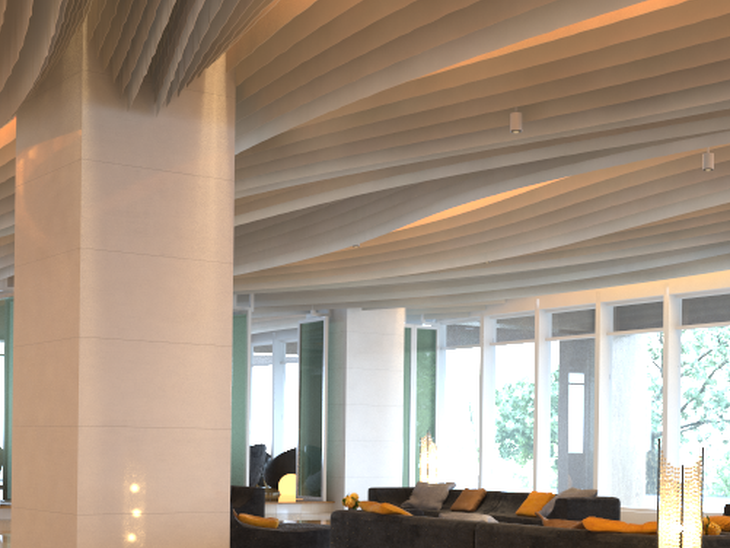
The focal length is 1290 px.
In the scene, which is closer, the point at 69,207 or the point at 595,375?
the point at 69,207

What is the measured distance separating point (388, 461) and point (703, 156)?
40.1 ft

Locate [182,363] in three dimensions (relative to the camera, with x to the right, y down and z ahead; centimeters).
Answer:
(-134, 66, 947)

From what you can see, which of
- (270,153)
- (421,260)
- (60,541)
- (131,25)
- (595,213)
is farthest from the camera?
(421,260)

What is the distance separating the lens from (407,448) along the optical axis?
23.4 meters

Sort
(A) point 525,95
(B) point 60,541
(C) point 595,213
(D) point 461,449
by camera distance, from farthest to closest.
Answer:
(D) point 461,449 → (C) point 595,213 → (A) point 525,95 → (B) point 60,541

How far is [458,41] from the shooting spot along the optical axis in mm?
8267

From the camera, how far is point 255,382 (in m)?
29.5

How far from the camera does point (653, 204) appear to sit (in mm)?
13431

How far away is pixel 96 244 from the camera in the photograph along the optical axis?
9162 mm

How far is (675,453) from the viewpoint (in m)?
19.6

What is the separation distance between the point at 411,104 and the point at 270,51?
1.52 m

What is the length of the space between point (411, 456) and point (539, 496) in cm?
782

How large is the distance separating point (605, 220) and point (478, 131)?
13.7ft

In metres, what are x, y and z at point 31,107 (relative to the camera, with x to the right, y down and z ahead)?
(-2.55, -1.27, 9.99)

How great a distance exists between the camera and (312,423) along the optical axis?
22503mm

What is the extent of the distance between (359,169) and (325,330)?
11.1 metres

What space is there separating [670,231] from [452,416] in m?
9.31

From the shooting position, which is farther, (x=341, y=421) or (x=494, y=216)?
(x=341, y=421)

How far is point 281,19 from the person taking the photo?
889 centimetres

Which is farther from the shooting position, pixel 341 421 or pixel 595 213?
pixel 341 421

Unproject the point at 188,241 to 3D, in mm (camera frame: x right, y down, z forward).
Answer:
(-1304, -240, 9612)

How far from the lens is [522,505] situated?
622 inches
